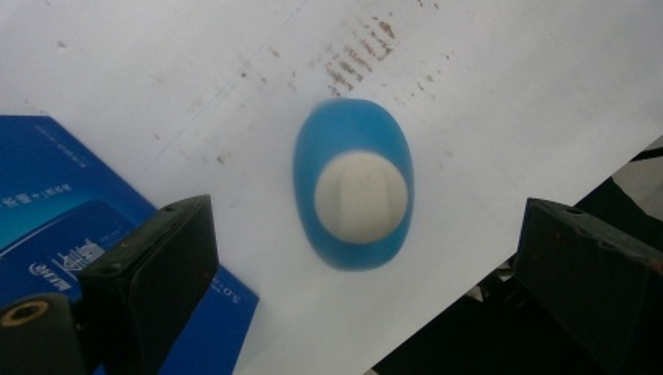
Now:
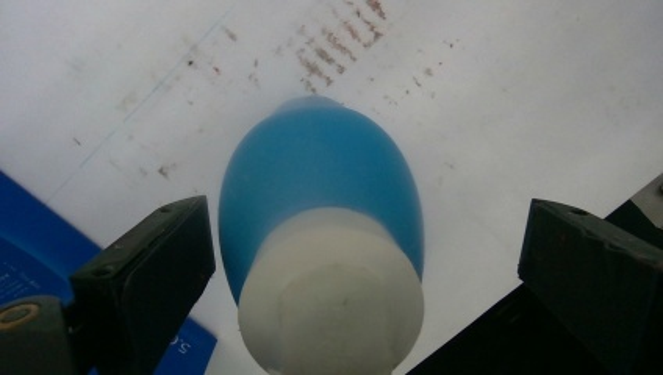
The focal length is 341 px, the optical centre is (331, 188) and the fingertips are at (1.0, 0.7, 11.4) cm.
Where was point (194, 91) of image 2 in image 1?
[246, 96]
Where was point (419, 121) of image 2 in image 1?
[423, 117]
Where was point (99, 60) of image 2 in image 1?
[175, 74]
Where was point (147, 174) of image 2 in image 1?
[208, 161]
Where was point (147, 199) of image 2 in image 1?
[207, 182]
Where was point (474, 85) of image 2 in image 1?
[467, 88]
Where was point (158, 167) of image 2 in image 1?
[217, 156]
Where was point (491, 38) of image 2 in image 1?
[480, 50]
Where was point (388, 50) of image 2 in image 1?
[397, 62]
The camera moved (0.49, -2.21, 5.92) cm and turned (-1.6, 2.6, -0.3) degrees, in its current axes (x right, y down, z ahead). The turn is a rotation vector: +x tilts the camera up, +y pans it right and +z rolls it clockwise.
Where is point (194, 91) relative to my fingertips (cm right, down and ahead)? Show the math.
In image 1: (246, 96)
Lens distortion: small
With the camera's turn undone = (246, 96) rotated by (1.6, -2.6, 0.3) degrees = (229, 84)
Disparity in x = 229 - 194 = 35 px
Pixels from centre = 229 - 331 = -102 px
Depth = (focal length * move right - pixels from centre * move ahead) / disparity = (341 * 0.49 - (-102) * 5.92) / 35 = (167.09 - (-603.84)) / 35 = 770.93 / 35 = 22.0 cm
Right of the camera = (x - centre x) * depth / focal length = (194 - 331) * 22.0 / 341 = -8.8 cm
Down from the camera = (y - centre y) * depth / focal length = (91 - 188) * 22.0 / 341 = -6.3 cm
From the fingertips = (right, down, depth) - fingertips = (-8.8, -6.3, 22.0) - (1.0, 0.7, 11.4) = (-9.8, -7.0, 10.6) cm
Between the fingers? no
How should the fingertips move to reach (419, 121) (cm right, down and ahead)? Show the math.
In image 1: (423, 117)
Lens distortion: small, but the shift is too small to rely on once the turn is undone
Depth by eye: about 23.7 cm
Right of the camera = (x - centre x) * depth / focal length = (419 - 331) * 23.7 / 341 = 6.1 cm
Down from the camera = (y - centre y) * depth / focal length = (121 - 188) * 23.7 / 341 = -4.7 cm
From the fingertips = (right, down, depth) - fingertips = (6.1, -4.7, 23.7) - (1.0, 0.7, 11.4) = (5.1, -5.4, 12.3) cm
Between the fingers? no
